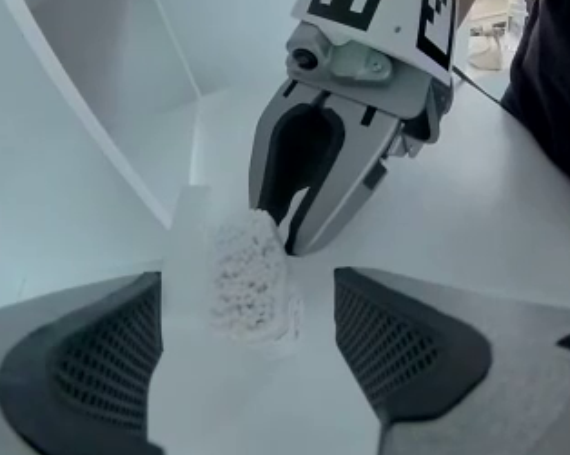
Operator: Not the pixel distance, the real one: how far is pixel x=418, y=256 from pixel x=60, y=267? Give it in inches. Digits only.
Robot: 13
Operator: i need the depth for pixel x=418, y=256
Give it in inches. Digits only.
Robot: 8
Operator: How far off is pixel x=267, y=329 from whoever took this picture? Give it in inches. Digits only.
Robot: 5
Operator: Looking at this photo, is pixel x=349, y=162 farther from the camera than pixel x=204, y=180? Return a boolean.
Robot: False
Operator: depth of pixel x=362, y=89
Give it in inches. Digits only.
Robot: 6
